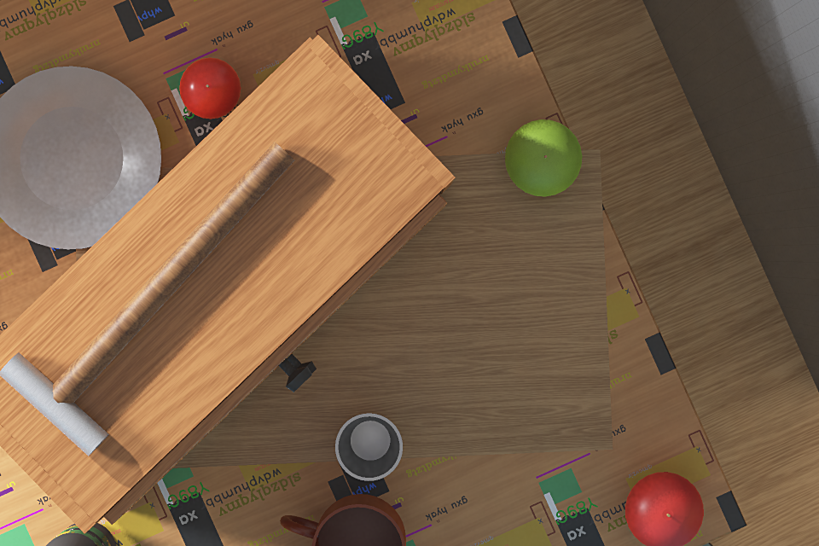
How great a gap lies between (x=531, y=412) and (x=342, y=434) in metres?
0.206

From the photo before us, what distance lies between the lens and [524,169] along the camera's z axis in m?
2.580

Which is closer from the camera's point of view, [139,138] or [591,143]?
[139,138]

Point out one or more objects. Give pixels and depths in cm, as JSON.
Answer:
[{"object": "hammer", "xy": [139, 310], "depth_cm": 236.8}, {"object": "mug", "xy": [352, 524], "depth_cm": 264.4}]

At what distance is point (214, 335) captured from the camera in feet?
7.853

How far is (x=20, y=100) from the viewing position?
103.55 inches

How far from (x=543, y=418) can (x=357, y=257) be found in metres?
0.351

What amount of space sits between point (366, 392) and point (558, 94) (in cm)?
98.8

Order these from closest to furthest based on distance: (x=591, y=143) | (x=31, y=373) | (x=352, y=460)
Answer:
(x=31, y=373), (x=352, y=460), (x=591, y=143)

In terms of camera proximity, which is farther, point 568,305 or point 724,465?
point 724,465

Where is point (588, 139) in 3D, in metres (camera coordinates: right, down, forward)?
(0.240, -0.179, 3.534)

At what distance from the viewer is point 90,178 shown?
264.1cm

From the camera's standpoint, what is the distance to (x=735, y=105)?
3120 mm

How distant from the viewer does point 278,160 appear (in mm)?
2367

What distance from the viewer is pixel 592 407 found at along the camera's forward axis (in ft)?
8.682

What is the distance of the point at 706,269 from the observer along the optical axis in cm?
353.5

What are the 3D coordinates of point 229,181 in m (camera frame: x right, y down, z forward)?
(-0.164, -0.083, 2.393)

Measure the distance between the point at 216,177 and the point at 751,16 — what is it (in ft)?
2.153
